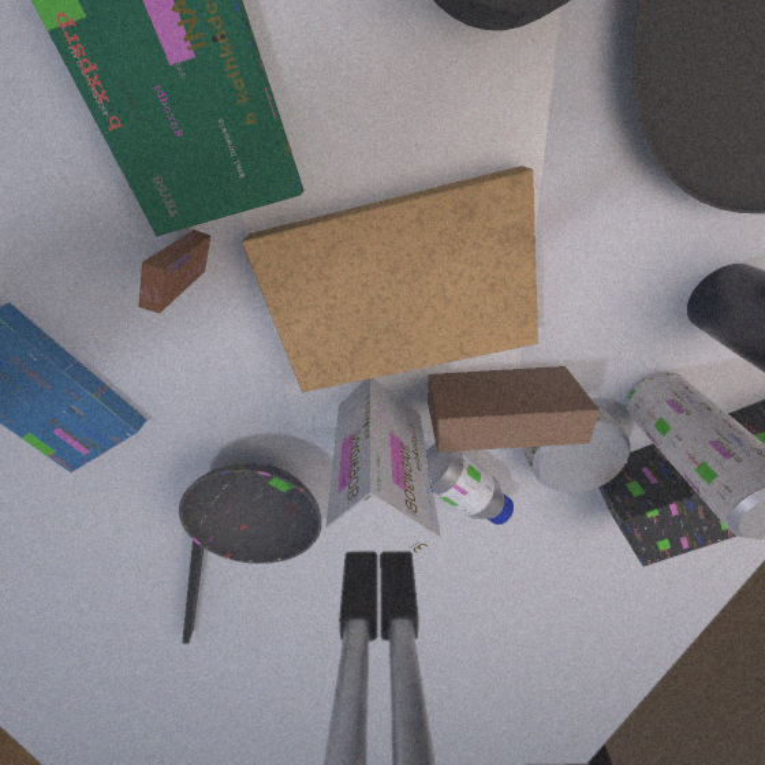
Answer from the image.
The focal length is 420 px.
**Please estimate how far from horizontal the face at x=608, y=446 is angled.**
0 degrees.

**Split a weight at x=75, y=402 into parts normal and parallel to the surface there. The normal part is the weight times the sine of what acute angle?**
90 degrees.

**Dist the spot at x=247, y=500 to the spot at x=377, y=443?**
210 mm.

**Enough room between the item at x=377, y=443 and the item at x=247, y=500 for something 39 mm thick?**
Yes.

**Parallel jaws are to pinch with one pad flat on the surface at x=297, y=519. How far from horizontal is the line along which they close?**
45 degrees.

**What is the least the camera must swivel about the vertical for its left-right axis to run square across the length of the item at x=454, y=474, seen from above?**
46 degrees.

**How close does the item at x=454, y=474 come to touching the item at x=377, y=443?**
36 mm.

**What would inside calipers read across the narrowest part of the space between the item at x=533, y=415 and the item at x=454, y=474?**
34 mm.

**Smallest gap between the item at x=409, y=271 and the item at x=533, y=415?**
21 mm.

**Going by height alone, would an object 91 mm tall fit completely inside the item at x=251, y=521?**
No.

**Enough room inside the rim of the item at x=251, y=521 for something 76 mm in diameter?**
Yes.

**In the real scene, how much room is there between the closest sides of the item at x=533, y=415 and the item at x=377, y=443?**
12 mm.

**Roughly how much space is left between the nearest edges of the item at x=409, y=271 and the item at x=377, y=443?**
10 mm.

